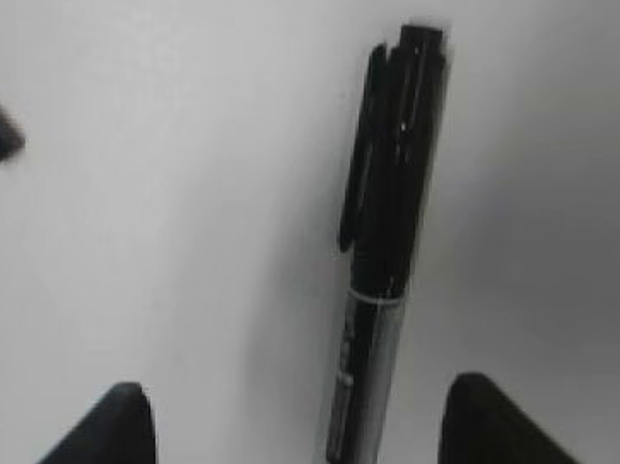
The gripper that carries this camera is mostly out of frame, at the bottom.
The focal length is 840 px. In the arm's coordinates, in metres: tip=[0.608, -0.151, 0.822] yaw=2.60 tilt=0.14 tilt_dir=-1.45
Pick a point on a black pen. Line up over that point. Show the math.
Black pen: at (403, 84)
Where the gripper would land: (315, 324)
Offset right in the picture ≈ 0.016 m
Offset up in the picture ≈ 0.048 m
Picture right, in the arm's axes = (cos(yaw), sin(yaw)) = (cos(2.60), sin(2.60)) = (-0.857, 0.516)
Picture up, in the arm's axes = (-sin(yaw), cos(yaw)) = (-0.516, -0.857)
Move = offset right × picture right + offset up × picture up = 0.016 × (-0.857, 0.516) + 0.048 × (-0.516, -0.857) = (-0.038, -0.033) m
New position = tip + move = (0.608, -0.151) + (-0.038, -0.033) = (0.570, -0.184) m
Distance to move = √((-0.038)² + (-0.033)²) = 0.050 m
Lined up already (within 0.02 m)? 0.050 ≥ 0.02, so no
